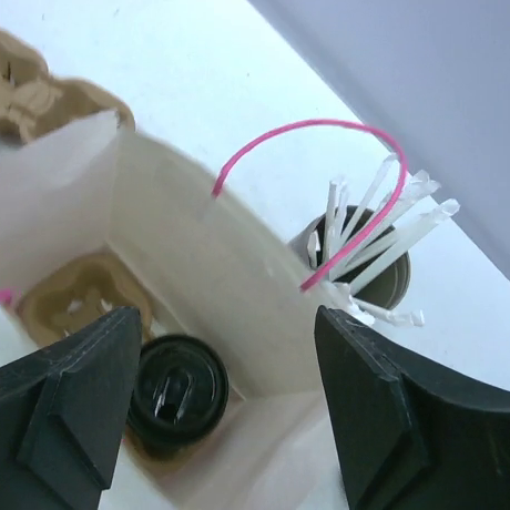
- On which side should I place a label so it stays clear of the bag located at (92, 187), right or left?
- Right
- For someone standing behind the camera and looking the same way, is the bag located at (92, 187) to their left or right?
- Left
